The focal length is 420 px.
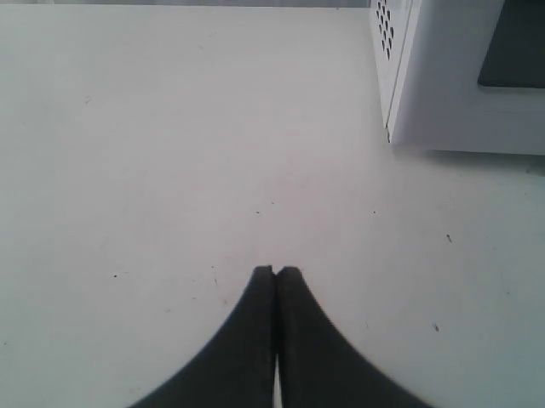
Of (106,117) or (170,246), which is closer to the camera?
(170,246)

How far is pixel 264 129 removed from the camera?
39.4 cm

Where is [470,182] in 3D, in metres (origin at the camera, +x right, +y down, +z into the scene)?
(0.155, -0.002, 0.328)

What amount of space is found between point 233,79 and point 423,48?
25.0 cm

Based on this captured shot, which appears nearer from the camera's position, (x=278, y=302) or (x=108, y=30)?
(x=278, y=302)

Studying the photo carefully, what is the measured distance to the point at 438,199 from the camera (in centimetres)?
31.4

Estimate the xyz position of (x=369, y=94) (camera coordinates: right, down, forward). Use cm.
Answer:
(10.3, -9.5, 44.2)

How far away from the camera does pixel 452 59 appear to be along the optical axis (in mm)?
275

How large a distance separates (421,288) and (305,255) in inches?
2.87

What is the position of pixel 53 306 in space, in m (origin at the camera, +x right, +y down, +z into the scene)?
(-0.127, 0.071, 0.248)

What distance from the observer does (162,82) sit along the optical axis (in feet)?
1.544

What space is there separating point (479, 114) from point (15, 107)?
427 millimetres

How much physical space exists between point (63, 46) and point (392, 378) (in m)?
0.548

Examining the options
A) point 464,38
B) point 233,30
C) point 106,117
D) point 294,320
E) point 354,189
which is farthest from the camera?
point 233,30

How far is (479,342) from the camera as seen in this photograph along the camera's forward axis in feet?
0.743

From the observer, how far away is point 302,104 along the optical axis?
429 millimetres

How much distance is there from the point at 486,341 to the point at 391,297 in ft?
0.172

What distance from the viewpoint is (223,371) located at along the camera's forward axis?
0.068 metres

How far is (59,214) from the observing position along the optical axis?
30.8 centimetres

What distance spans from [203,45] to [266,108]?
7.32 inches

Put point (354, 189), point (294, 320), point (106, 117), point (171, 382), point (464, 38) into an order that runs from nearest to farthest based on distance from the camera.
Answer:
point (171, 382) → point (294, 320) → point (464, 38) → point (354, 189) → point (106, 117)

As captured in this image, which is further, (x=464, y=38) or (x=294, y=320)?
(x=464, y=38)

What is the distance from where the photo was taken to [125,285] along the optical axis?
10.17 inches
